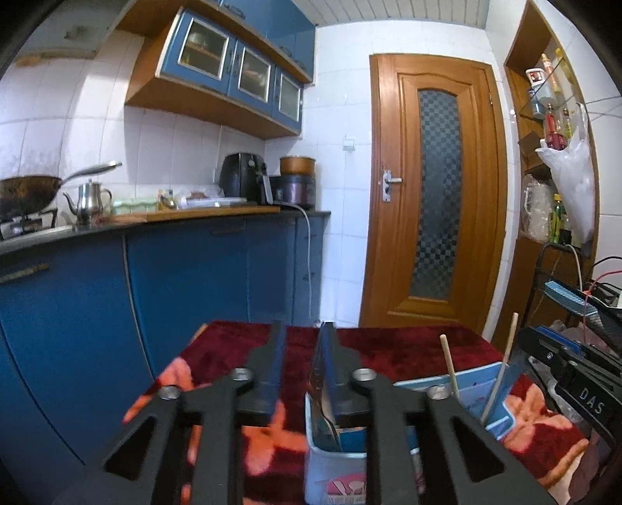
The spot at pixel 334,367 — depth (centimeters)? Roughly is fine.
9 centimeters

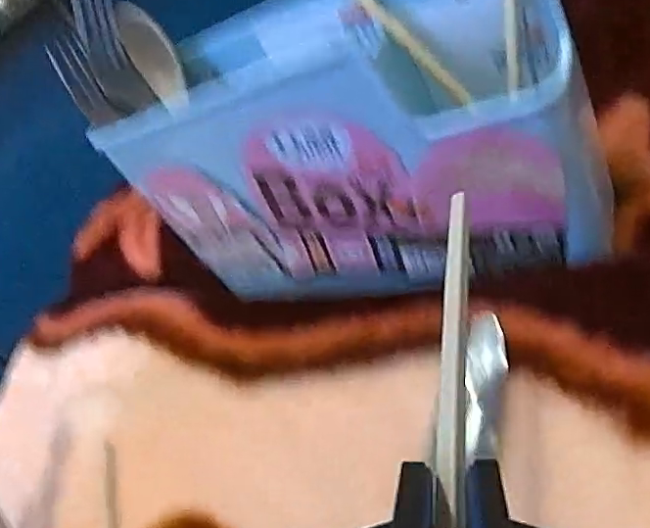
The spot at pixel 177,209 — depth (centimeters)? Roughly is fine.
26 centimeters

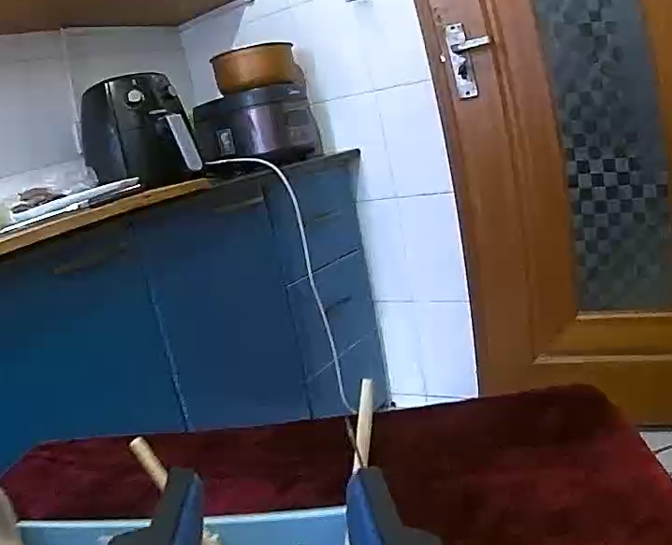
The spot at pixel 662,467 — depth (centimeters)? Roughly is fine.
33 centimeters

